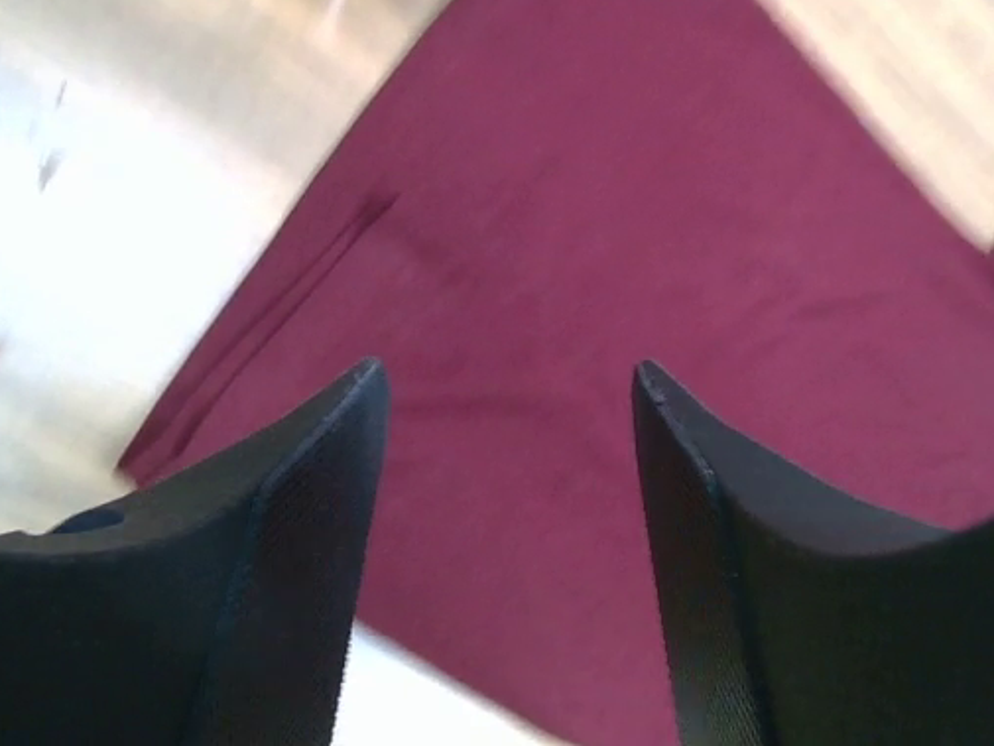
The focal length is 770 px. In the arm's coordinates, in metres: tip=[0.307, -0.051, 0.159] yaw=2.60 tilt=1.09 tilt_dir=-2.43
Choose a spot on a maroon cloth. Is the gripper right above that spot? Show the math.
Maroon cloth: pixel (605, 174)
Where the gripper would land: (313, 380)
Error right in the image ~ 0.126 m
Error up in the image ~ 0.092 m
Image right, in the arm's axes = (cos(yaw), sin(yaw)) = (cos(2.60), sin(2.60)) = (-0.857, 0.516)
Image up, in the arm's axes = (-sin(yaw), cos(yaw)) = (-0.516, -0.857)
Move = error right * image right + error up * image up = 0.126 * (-0.857, 0.516) + 0.092 * (-0.516, -0.857) = (-0.155, -0.014) m
New position = tip + move = (0.307, -0.051) + (-0.155, -0.014) = (0.152, -0.065) m
Length of the move = sqrt((-0.155)**2 + (-0.014)**2) = 0.156 m
Lined up (within 0.02 m)? 0.156 >= 0.02, so no
